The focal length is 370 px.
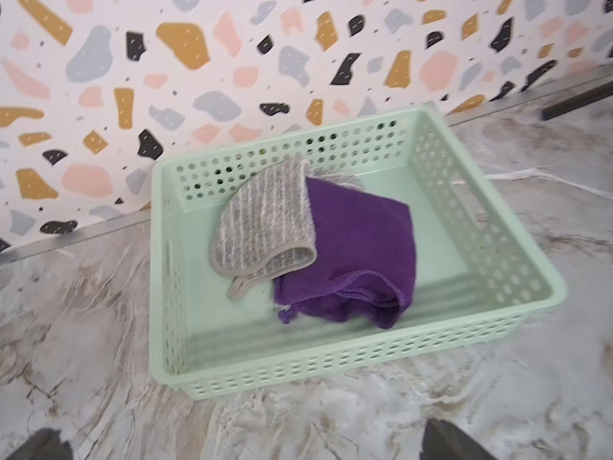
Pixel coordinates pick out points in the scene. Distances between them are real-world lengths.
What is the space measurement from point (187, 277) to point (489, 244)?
315 millimetres

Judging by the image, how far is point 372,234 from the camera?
428mm

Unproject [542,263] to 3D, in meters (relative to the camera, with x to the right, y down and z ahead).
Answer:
(0.189, 0.026, 0.340)

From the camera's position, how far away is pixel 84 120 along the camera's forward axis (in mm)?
385

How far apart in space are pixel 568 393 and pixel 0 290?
0.605m

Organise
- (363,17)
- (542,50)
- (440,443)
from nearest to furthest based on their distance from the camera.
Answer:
1. (440,443)
2. (363,17)
3. (542,50)

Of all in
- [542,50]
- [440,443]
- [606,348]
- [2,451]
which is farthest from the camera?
[542,50]

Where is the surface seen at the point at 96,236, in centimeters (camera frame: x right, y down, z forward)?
(-27.8, 0.8, 45.5)

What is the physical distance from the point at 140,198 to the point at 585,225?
0.536 m

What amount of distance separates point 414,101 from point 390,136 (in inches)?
4.73

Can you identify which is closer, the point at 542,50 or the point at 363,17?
the point at 363,17

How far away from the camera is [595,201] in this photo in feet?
1.596

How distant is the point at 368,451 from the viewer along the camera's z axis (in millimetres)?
328

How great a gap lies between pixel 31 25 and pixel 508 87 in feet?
2.105

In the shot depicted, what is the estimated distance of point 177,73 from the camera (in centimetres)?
39.7

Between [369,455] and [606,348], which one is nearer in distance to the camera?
[369,455]

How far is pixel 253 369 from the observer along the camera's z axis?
0.299 m

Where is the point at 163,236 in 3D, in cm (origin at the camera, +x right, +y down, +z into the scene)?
(-14.7, 0.6, 36.1)

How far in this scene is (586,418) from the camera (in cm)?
35.2

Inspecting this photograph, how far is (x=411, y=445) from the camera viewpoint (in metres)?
0.333

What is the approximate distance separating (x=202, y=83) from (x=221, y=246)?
0.179 meters

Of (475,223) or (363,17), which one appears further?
(363,17)

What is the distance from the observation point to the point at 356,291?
14.75 inches
